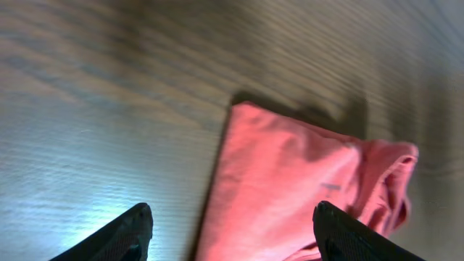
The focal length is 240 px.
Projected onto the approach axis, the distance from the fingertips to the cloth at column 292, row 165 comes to 3.7 inches.
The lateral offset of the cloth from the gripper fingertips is 1.9 inches right.
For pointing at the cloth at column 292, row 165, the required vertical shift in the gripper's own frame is down.
